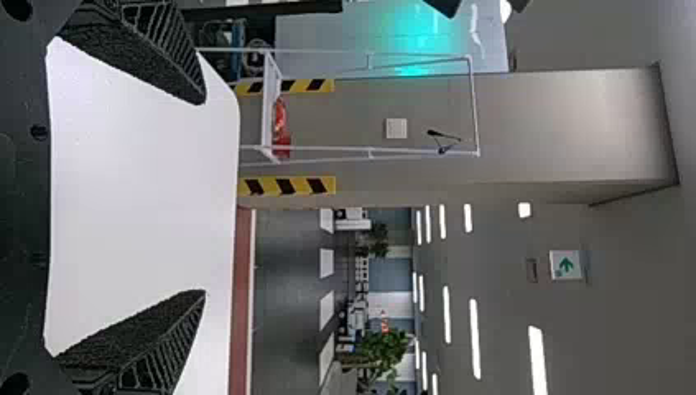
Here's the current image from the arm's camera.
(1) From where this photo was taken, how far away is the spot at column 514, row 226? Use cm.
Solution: 427.9
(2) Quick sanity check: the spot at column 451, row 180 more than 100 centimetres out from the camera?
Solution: yes
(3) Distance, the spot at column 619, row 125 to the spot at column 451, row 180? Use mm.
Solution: 1005
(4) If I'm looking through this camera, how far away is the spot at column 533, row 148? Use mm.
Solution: 2030
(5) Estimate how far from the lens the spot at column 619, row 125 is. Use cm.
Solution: 200.9
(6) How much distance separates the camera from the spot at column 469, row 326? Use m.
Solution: 6.421
